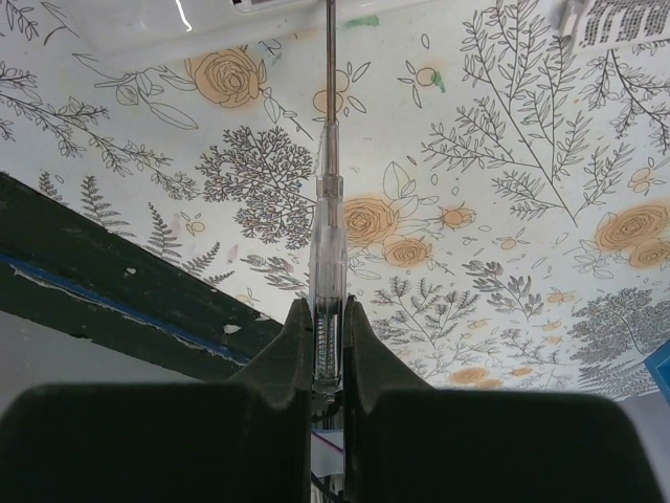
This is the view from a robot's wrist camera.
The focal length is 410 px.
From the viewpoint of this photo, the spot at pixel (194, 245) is 0.238 m away.
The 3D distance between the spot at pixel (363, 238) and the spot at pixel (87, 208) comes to 0.149 m.
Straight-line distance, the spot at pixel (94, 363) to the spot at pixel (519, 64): 0.368 m.
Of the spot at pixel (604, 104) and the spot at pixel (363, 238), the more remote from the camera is the spot at pixel (363, 238).
